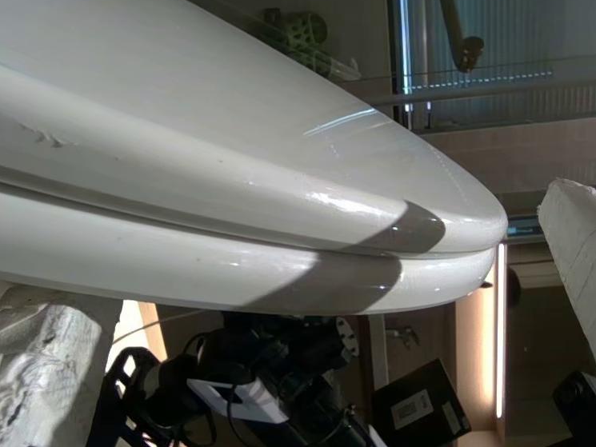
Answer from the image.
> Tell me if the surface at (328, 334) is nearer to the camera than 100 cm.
Yes.
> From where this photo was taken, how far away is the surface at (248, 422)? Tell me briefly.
From the lens, the surface at (248, 422) is about 65 cm away.
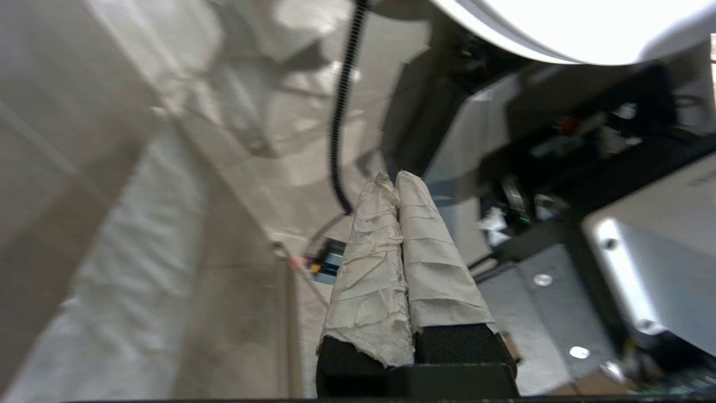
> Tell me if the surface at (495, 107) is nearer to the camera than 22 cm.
No.
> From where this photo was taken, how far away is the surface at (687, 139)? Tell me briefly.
From the lens, the surface at (687, 139) is about 40 cm away.
